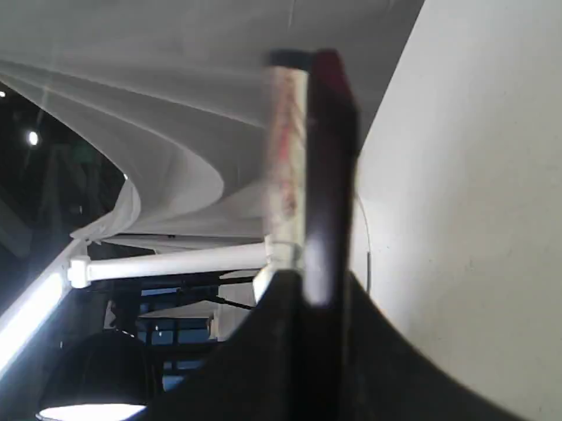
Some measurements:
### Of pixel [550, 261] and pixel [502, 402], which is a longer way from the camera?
Pixel [502, 402]

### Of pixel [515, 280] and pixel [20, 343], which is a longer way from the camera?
Pixel [20, 343]

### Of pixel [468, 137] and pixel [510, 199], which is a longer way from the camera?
Pixel [468, 137]

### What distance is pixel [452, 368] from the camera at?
35.7 cm

